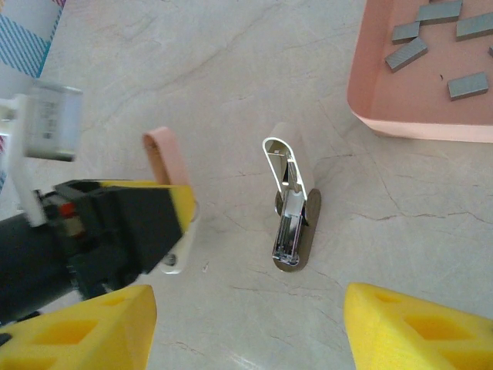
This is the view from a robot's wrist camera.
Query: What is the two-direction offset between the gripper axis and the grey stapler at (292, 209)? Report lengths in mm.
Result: Shift 35 mm right and 42 mm down.
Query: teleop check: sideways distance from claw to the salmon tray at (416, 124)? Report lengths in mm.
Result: 99 mm right, approximately.
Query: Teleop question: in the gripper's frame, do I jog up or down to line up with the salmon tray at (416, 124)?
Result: You'd move up.
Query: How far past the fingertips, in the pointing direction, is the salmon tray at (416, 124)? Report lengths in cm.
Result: Looks like 10.5 cm.
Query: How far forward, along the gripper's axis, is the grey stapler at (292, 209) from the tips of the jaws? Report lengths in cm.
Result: Close to 12.6 cm.
